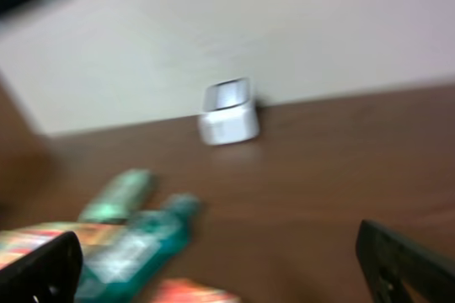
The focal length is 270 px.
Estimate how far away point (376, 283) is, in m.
0.084
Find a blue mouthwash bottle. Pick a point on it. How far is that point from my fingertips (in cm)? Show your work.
Where the fingertips would meet: pixel (210, 250), depth ~ 9.5 cm
Blue mouthwash bottle: pixel (119, 268), depth ~ 29.3 cm
Forward = object depth - fingertip depth = 29.3 - 9.5 = 19.8 cm
Right of the fingertips ~ -9.9 cm
Down from the fingertips ~ 9.3 cm
Straight-line distance = sqrt(forward**2 + right**2 + down**2) = sqrt(19.8**2 + (-9.9)**2 + 9.3**2) = 24.0 cm
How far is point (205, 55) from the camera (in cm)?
60.4
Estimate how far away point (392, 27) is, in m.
0.459
